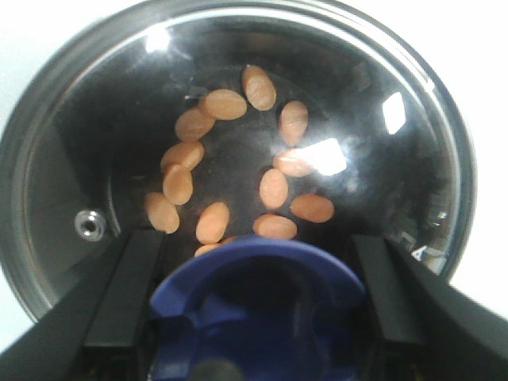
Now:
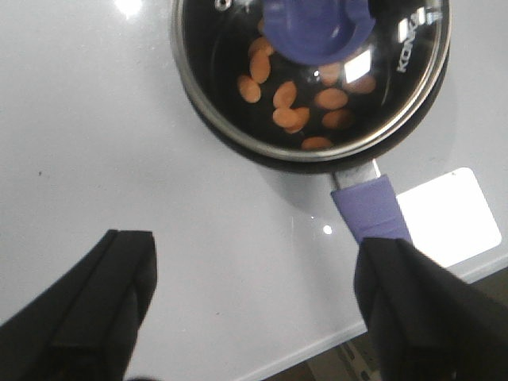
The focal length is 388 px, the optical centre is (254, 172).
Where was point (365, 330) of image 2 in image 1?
out of view
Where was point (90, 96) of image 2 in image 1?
out of view
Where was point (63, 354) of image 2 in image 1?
on the gripper
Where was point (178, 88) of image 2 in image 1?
hidden
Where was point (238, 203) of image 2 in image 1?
hidden
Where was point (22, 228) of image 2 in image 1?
out of view
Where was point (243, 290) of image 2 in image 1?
out of view
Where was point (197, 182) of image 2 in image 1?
hidden
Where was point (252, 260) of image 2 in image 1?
out of view
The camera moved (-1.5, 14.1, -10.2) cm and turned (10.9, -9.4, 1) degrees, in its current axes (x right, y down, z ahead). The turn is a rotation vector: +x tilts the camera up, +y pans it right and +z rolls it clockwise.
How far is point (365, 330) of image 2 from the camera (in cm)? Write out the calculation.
Same point in image 1: out of view, so can't triangulate
Estimated depth: about 32.5 cm
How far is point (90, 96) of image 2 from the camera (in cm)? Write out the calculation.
Same point in image 1: out of view, so can't triangulate
Estimated depth: about 34.3 cm
